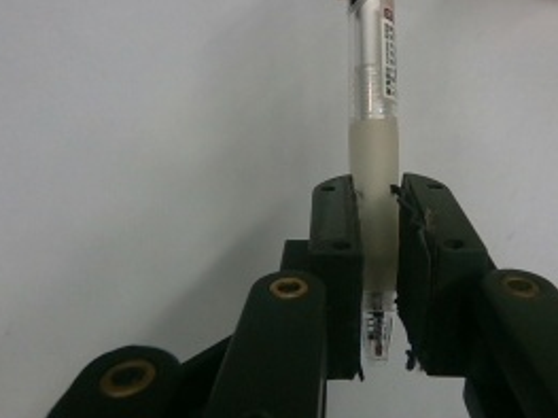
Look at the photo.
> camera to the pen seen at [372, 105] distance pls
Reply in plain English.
The camera is separated from the pen seen at [372, 105] by 8.8 cm.
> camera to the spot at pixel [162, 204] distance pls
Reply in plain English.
The camera is separated from the spot at pixel [162, 204] by 17.0 cm.
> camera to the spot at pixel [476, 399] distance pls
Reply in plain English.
The camera is separated from the spot at pixel [476, 399] by 7.1 cm.
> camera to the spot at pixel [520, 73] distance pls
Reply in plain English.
The camera is separated from the spot at pixel [520, 73] by 17.1 cm.
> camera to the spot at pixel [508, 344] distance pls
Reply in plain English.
The camera is separated from the spot at pixel [508, 344] by 5.9 cm.
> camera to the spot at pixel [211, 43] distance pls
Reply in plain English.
The camera is separated from the spot at pixel [211, 43] by 19.1 cm.
